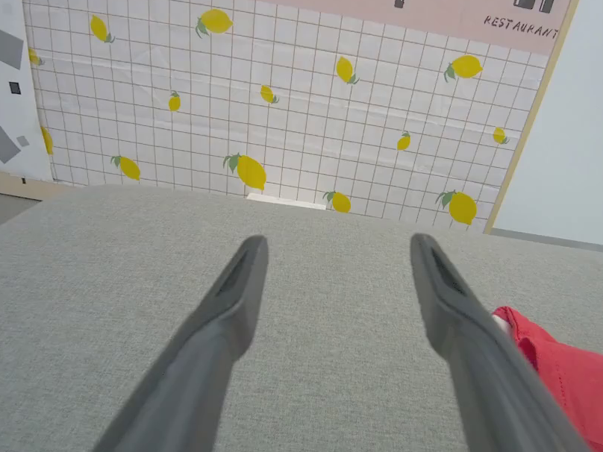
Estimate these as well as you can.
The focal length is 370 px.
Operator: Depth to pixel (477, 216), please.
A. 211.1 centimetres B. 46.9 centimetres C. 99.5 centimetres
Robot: C.
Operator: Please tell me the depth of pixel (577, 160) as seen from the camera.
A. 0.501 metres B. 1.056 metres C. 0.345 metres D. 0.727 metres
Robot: B.
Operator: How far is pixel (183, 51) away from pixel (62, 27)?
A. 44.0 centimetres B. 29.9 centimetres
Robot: B.
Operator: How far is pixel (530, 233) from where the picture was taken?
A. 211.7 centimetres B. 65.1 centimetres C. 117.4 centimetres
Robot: C.
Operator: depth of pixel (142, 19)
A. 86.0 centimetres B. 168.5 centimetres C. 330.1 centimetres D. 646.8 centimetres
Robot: A.
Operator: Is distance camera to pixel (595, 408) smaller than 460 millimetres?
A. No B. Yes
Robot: B.
